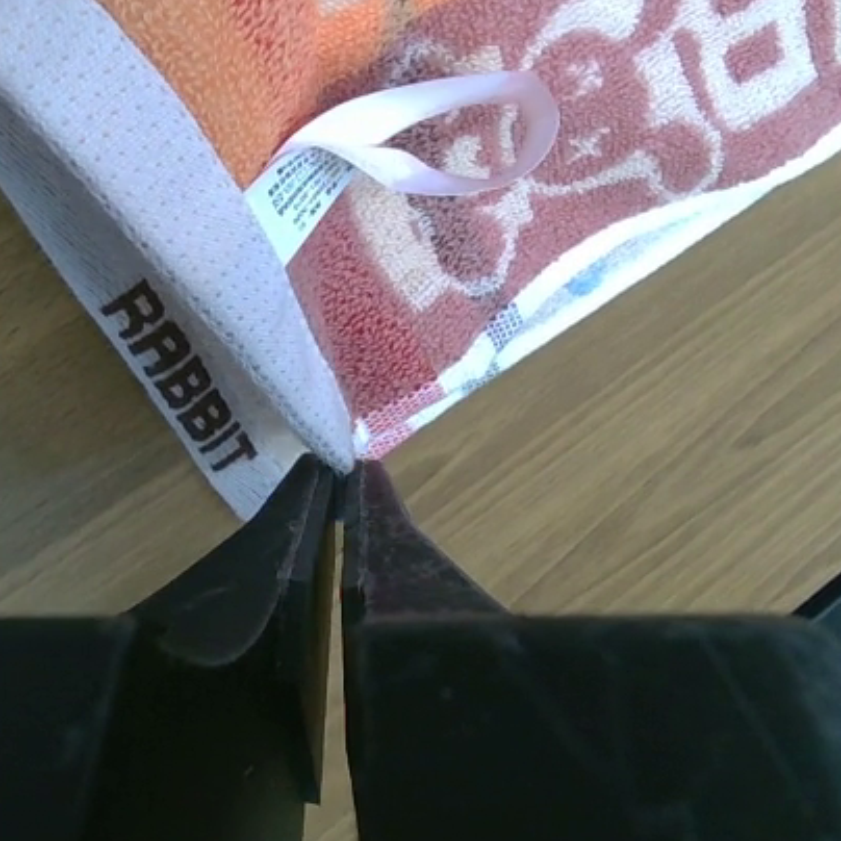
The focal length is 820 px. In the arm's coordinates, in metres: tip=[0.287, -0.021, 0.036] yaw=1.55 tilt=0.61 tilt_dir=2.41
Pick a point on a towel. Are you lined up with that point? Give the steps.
Towel: at (140, 28)
Where the gripper would land if it went straight down: (293, 410)
Gap right in the image ~ -0.028 m
Gap up in the image ~ 0.075 m
Image right, in the arm's axes = (cos(yaw), sin(yaw)) = (cos(1.55), sin(1.55)) = (0.021, 1.000)
Image up, in the arm's axes = (-sin(yaw), cos(yaw)) = (-1.000, 0.021)
Move = gap right * image right + gap up * image up = -0.028 * (0.021, 1.000) + 0.075 * (-1.000, 0.021) = (-0.076, -0.026) m
Target = tip + move = (0.287, -0.021) + (-0.076, -0.026) = (0.211, -0.047) m
Length of the move = sqrt((-0.076)**2 + (-0.026)**2) = 0.080 m
Lined up (within 0.02 m)? 0.080 >= 0.02, so no
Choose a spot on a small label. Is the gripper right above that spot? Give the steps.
Small label: at (292, 194)
Where the gripper would land if it went straight down: (293, 410)
Gap right in the image ~ -0.002 m
Gap up in the image ~ 0.048 m
Image right, in the arm's axes = (cos(yaw), sin(yaw)) = (cos(1.55), sin(1.55)) = (0.021, 1.000)
Image up, in the arm's axes = (-sin(yaw), cos(yaw)) = (-1.000, 0.021)
Move = gap right * image right + gap up * image up = -0.002 * (0.021, 1.000) + 0.048 * (-1.000, 0.021) = (-0.048, -0.001) m
Target = tip + move = (0.287, -0.021) + (-0.048, -0.001) = (0.239, -0.022) m
Length of the move = sqrt((-0.048)**2 + (-0.001)**2) = 0.048 m
Lined up (within 0.02 m)? 0.048 >= 0.02, so no
